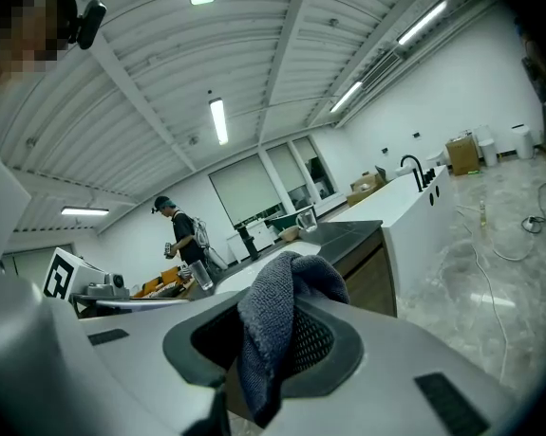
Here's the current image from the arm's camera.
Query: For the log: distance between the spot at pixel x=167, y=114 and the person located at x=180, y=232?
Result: Approximately 1.80 meters.
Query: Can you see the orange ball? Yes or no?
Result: No.
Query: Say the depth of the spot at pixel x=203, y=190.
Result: Approximately 3.60 meters.
